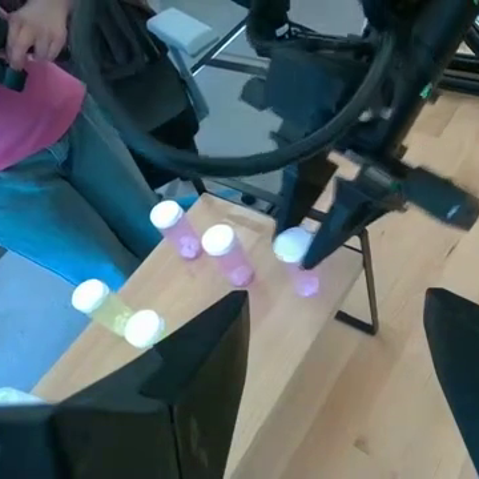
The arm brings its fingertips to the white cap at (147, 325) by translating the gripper 12.2 cm to the left, 11.3 cm down and 17.0 cm forward.
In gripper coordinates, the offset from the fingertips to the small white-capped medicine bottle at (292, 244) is 1.8 cm to the left, 5.6 cm down and 18.3 cm forward.
